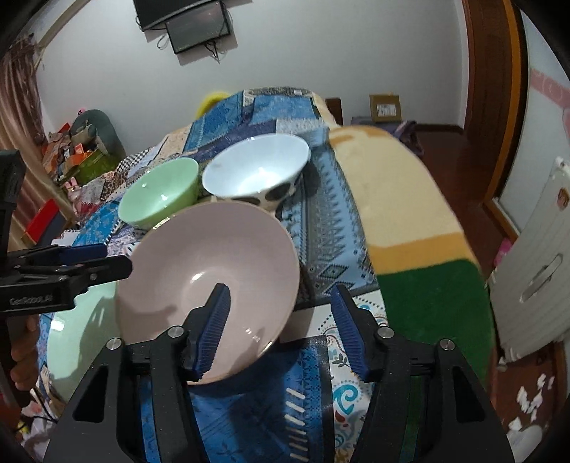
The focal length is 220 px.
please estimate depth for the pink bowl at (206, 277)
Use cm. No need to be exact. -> 21cm
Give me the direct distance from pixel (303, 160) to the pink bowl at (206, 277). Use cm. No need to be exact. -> 18cm
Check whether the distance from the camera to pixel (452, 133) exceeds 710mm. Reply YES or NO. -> YES
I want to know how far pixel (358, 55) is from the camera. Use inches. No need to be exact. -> 42in
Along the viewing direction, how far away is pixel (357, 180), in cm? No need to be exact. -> 24cm
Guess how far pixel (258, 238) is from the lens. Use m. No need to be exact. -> 0.19m
